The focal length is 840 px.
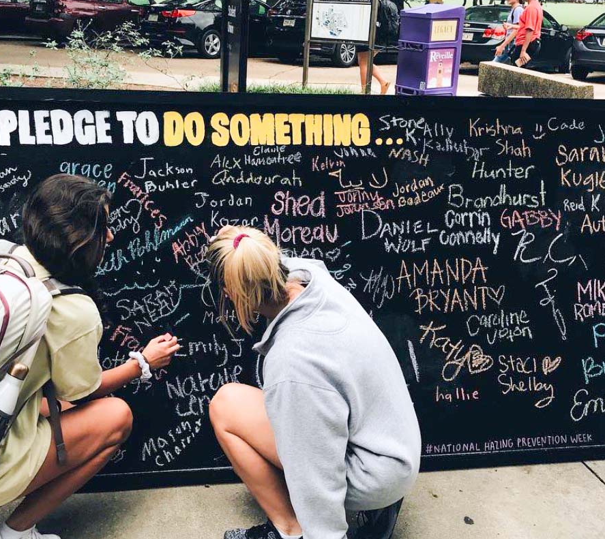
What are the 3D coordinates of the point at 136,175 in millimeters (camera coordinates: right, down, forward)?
(-632, -358, 3198)

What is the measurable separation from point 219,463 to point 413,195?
1.35 metres

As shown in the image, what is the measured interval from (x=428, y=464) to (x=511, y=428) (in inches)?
15.6

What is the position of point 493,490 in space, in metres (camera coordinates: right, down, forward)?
(0.80, 0.92, 3.50)

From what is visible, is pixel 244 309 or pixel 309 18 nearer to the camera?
pixel 244 309

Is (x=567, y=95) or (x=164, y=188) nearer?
(x=164, y=188)

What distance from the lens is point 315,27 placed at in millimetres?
11358

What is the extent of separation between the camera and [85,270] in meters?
2.67

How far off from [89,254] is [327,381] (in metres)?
0.84

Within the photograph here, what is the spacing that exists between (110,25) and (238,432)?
1855 cm

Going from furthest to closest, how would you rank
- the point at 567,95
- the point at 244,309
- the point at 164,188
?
the point at 567,95
the point at 164,188
the point at 244,309

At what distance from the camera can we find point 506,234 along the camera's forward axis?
353 centimetres

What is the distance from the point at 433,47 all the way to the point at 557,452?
697 centimetres

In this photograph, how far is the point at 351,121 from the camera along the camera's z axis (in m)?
3.34

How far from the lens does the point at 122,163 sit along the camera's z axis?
3.18m

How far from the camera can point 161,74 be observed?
1463 cm

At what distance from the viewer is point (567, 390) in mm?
3637

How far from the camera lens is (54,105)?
3078 millimetres

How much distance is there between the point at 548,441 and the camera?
366 centimetres

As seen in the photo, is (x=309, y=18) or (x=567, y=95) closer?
(x=567, y=95)

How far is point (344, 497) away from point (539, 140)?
175cm

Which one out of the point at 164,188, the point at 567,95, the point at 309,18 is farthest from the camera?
the point at 309,18

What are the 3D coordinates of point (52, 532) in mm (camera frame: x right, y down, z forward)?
(-920, 970, 3131)
